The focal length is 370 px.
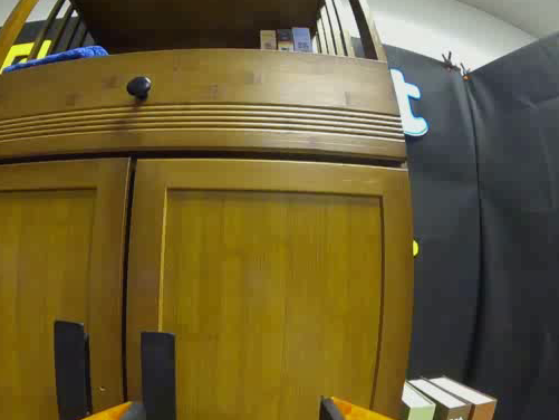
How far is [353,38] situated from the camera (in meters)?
1.199

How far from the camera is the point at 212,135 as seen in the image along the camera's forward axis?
13.78 inches

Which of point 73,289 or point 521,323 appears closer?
point 73,289

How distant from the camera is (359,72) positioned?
0.399 metres

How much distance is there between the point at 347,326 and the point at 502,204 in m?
0.985

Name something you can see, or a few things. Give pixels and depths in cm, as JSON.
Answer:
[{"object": "double-door shoe cabinet", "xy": [171, 279], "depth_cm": 31.1}, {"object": "drawer knob", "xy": [137, 88], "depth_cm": 33.9}]

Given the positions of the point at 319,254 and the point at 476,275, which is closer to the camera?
the point at 319,254

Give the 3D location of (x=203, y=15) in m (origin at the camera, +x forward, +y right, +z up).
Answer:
(0.767, -0.168, 0.565)

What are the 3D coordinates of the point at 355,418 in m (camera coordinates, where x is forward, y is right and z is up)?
(0.114, 0.033, -0.089)

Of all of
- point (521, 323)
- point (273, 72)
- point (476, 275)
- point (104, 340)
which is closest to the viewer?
point (104, 340)

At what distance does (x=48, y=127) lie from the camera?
334mm

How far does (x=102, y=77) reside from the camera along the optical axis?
0.362 metres

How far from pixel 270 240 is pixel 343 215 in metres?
0.075

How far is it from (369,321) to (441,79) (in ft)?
4.137

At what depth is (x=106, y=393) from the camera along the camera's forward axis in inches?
10.97

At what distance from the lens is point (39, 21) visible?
2.887 ft

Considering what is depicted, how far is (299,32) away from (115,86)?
0.486 metres

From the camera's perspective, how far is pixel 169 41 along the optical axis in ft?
2.760
